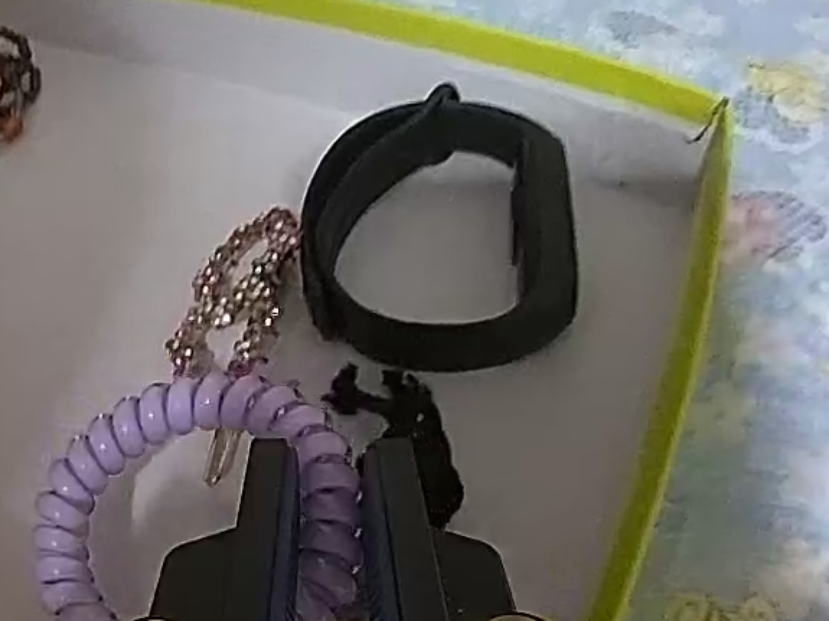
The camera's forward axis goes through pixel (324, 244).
Give me the signed offset of the black wristband from the camera along each of the axes x right, y down, z forward, in meters.
(0.017, -0.022, 0.188)
